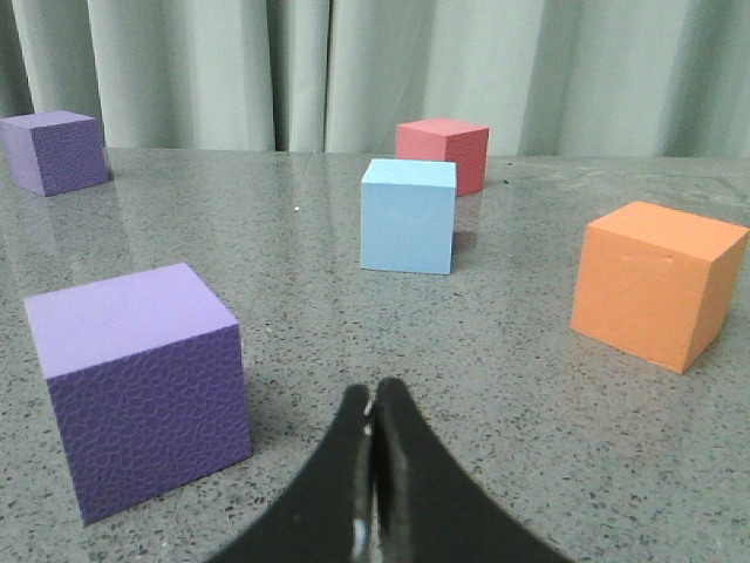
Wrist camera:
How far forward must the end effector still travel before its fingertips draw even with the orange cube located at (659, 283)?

about 6.3 inches

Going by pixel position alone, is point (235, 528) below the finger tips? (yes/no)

yes

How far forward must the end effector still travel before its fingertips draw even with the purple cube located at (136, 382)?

about 2.6 inches

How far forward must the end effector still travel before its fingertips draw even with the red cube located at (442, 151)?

about 16.1 inches

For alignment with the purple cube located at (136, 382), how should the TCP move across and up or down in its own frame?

left by 3.1 inches and down by 1.2 inches

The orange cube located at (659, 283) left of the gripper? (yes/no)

no

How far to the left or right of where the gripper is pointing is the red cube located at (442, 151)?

right by 2.2 inches

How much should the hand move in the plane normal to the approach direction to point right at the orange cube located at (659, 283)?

right by 5.2 inches and down by 1.3 inches

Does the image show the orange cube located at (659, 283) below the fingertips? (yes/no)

no

